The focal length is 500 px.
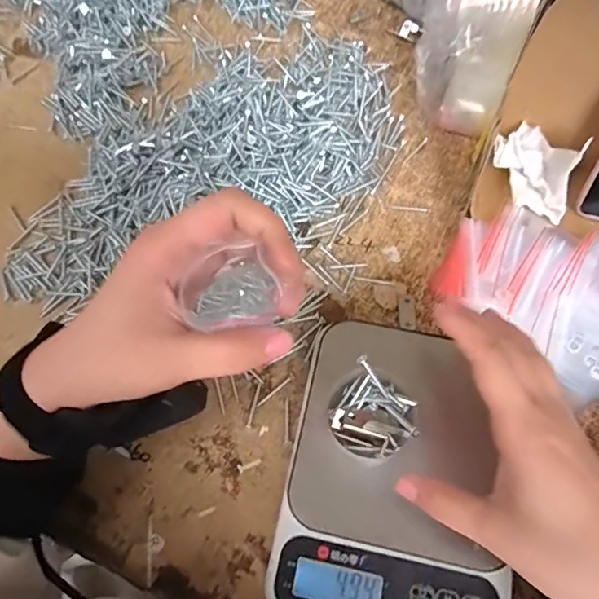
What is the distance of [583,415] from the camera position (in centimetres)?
35.3

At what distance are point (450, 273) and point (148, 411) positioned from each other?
0.243 meters

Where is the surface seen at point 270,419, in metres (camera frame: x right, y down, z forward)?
(-0.021, 0.087, 0.359)

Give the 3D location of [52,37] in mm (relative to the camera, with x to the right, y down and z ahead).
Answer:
(-245, -260, 500)

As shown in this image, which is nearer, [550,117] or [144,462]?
[144,462]

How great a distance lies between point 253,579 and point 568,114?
417 mm

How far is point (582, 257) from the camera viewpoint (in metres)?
0.388

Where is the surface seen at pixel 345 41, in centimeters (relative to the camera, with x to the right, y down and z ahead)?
(4.6, -25.7, 49.9)

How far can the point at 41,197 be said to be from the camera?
1.438ft

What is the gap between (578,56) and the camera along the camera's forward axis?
36.5 cm

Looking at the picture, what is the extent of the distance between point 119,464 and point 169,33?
1.383 ft

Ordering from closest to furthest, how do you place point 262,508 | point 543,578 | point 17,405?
point 543,578 → point 17,405 → point 262,508

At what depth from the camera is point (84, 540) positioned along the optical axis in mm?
335

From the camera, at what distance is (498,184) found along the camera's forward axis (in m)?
0.413

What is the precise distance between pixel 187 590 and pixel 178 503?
53 mm

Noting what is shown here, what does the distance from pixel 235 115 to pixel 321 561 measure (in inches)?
14.28

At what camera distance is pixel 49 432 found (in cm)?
24.1

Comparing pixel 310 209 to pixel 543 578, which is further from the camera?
pixel 310 209

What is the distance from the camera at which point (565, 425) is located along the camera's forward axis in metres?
0.240

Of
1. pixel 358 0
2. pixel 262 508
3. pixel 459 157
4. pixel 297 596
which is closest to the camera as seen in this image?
pixel 297 596

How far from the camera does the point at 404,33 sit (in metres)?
0.505

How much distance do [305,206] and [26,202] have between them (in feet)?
0.797

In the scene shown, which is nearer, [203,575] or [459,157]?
[203,575]
